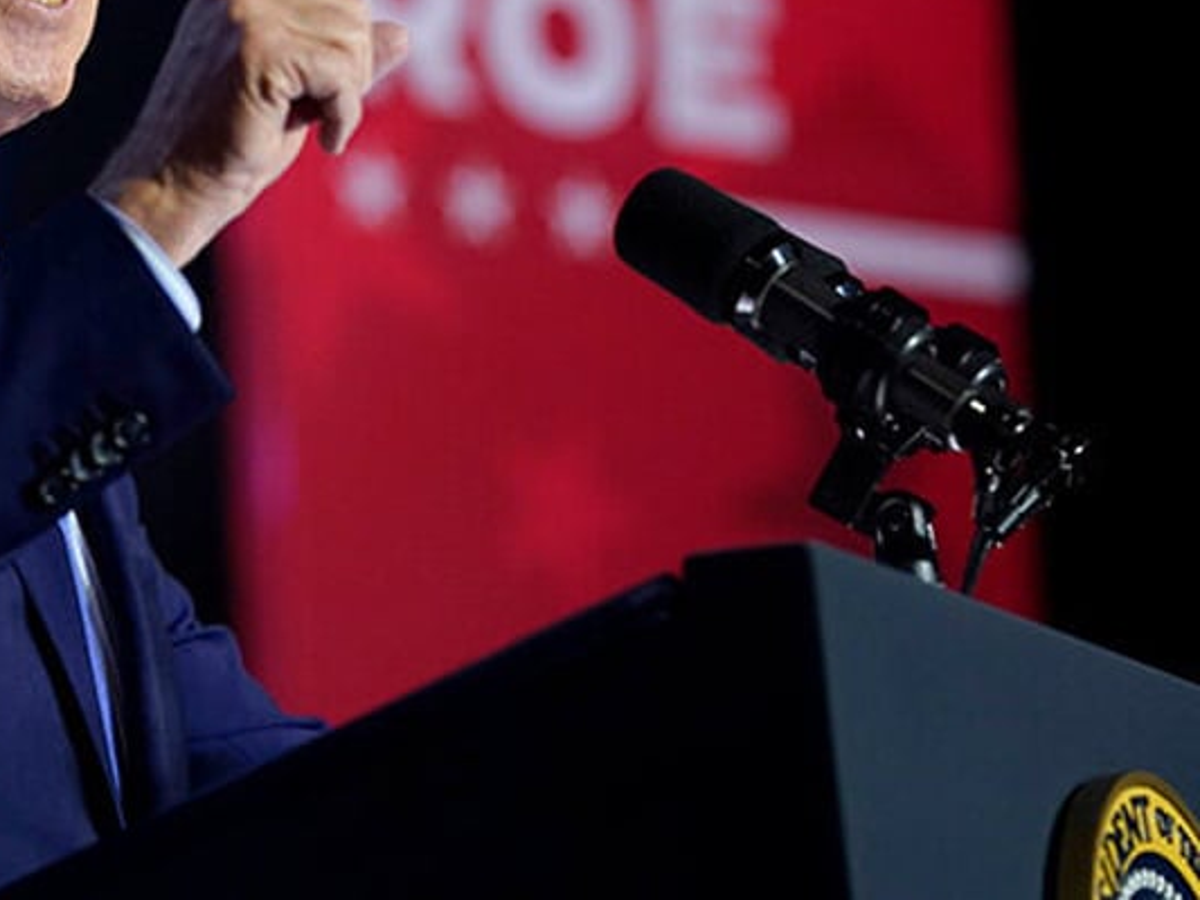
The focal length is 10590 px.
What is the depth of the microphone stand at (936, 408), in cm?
415.3
